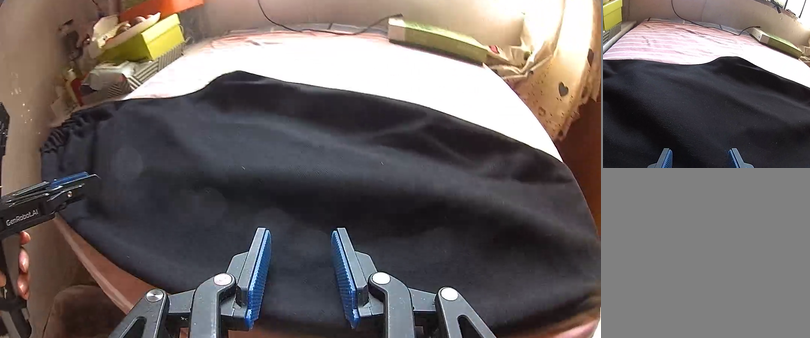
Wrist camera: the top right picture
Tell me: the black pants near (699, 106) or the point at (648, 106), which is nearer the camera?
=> the point at (648, 106)
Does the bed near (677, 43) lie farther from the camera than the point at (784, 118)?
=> yes
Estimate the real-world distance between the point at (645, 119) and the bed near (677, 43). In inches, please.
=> approximately 10.8 inches
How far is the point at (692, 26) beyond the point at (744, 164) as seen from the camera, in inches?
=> approximately 18.5 inches
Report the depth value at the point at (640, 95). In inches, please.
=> approximately 5.7 inches
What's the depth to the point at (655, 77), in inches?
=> approximately 7.2 inches
